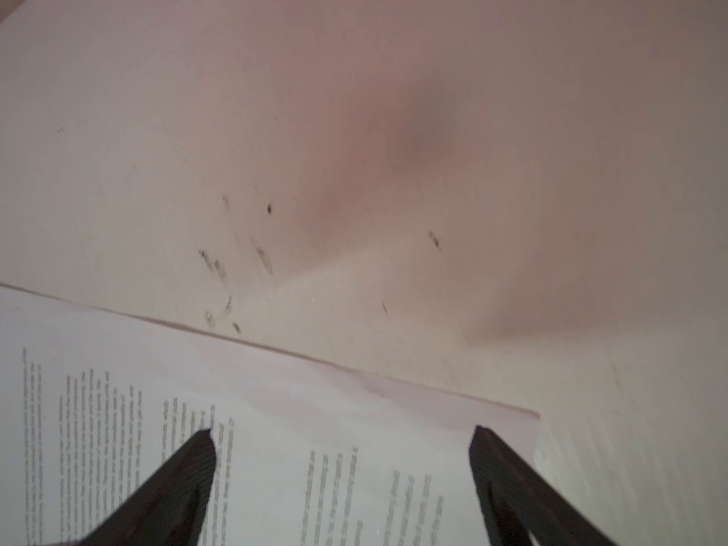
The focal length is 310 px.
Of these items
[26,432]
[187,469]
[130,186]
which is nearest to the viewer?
[187,469]

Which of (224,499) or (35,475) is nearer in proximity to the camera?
(224,499)

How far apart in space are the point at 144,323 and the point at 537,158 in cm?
19.1

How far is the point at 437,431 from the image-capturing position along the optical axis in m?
0.132

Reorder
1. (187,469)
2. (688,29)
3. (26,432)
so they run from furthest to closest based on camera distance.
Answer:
(26,432), (688,29), (187,469)

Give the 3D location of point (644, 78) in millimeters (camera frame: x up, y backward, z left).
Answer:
(60, -108, -92)

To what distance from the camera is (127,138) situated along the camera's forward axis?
0.142m

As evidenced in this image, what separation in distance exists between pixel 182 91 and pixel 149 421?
159 millimetres

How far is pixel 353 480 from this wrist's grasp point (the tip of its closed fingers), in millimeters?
60

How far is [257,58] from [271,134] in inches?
1.20

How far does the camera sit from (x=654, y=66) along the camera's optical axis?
108 millimetres

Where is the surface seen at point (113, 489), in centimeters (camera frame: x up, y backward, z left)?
(-11.8, -16.6, 14.6)

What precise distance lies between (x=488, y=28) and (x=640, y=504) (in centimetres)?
17.3

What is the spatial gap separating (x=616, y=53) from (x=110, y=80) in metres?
0.212

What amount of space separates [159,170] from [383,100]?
11.0 cm

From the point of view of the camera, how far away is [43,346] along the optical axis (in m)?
0.164

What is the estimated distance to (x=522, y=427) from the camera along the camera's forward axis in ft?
0.414

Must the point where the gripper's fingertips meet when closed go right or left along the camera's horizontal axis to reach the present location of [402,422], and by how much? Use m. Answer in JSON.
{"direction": "right", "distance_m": 0.025}

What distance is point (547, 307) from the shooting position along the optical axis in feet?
0.394

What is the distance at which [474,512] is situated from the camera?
13.3 cm

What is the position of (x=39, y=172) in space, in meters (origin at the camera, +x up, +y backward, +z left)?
(0.052, -0.152, 0.177)

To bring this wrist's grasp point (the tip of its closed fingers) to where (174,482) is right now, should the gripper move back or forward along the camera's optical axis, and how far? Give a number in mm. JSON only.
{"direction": "back", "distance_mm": 25}

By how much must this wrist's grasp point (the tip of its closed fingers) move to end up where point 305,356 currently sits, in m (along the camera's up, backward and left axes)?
(0.014, -0.044, 0.018)

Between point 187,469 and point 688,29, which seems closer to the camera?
point 187,469

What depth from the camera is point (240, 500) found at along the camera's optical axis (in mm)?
152

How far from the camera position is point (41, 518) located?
17.9 centimetres
